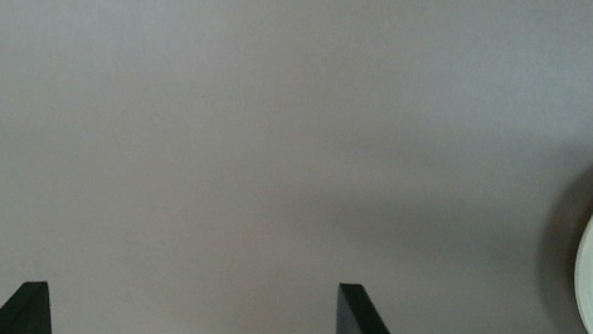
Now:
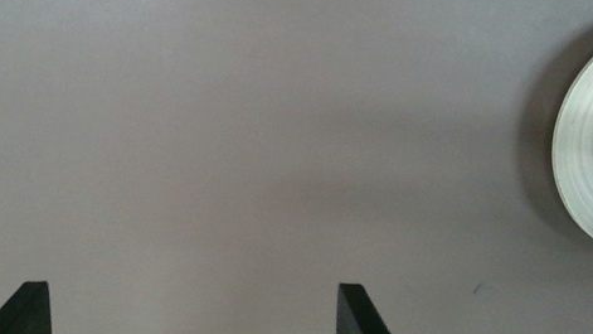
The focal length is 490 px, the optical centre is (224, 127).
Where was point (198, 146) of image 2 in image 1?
[216, 220]
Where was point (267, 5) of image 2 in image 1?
[300, 91]
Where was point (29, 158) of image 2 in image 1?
[48, 212]
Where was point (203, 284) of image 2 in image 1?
out of view
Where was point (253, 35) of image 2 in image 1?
[283, 118]
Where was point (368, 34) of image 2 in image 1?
[397, 129]
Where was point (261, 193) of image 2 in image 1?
[274, 273]
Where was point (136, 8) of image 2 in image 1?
[171, 79]
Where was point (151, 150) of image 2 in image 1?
[170, 219]
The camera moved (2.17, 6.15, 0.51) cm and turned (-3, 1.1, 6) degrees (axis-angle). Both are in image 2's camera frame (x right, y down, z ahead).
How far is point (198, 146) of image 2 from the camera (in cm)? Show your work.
Match in image 1: (216, 220)
Lens distortion: small
Without the rotation = (216, 220) rotated by (3, -1.1, -6) degrees = (215, 195)
Disparity in y = 195 - 146 = 49 px
Pixels from centre = 195 - 127 = 68 px
Depth = (focal length * move down - pixels from centre * move ahead) / disparity = (490 * 6.15 - 68 * 0.51) / 49 = (3013.5 - 34.68) / 49 = 2978.82 / 49 = 60.8 cm
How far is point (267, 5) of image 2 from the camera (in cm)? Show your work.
Match in image 1: (300, 91)
Lens distortion: small
Without the rotation = (300, 91) rotated by (3, -1.1, -6) degrees = (285, 58)
Disparity in y = 58 - 5 = 53 px
Pixels from centre = 58 - 127 = -69 px
Depth = (focal length * move down - pixels from centre * move ahead) / disparity = (490 * 6.15 - (-69) * 0.51) / 53 = (3013.5 - (-35.19)) / 53 = 3048.69 / 53 = 57.5 cm
